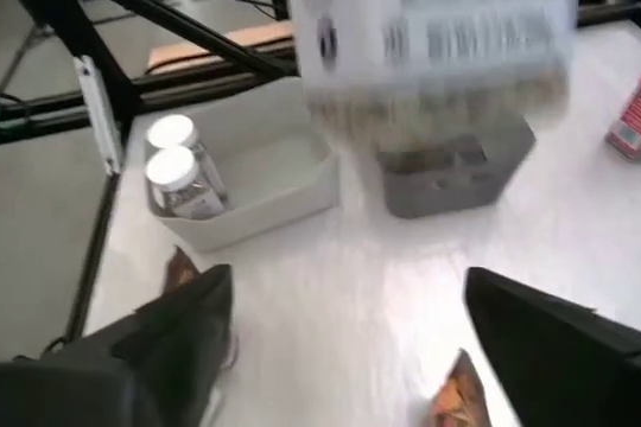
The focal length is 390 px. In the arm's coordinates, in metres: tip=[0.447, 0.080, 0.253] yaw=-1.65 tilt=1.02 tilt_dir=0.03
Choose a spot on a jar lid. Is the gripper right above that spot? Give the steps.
Jar lid: at (172, 170)
Going straight down, the gripper lands at: (384, 426)
Error right in the image ≈ -0.163 m
Error up in the image ≈ 0.188 m
Image right, in the arm's axes = (cos(yaw), sin(yaw)) = (cos(-1.65), sin(-1.65)) = (-0.079, -0.997)
Image up, in the arm's axes = (-sin(yaw), cos(yaw)) = (0.997, -0.079)
Move = error right × image right + error up × image up = -0.163 × (-0.079, -0.997) + 0.188 × (0.997, -0.079) = (0.200, 0.148) m
Goal = tip + move = (0.447, 0.080) + (0.200, 0.148) = (0.647, 0.228) m
Distance to move = √(0.200² + 0.148²) = 0.249 m
Lined up (within 0.02 m)? 0.249 ≥ 0.02, so no
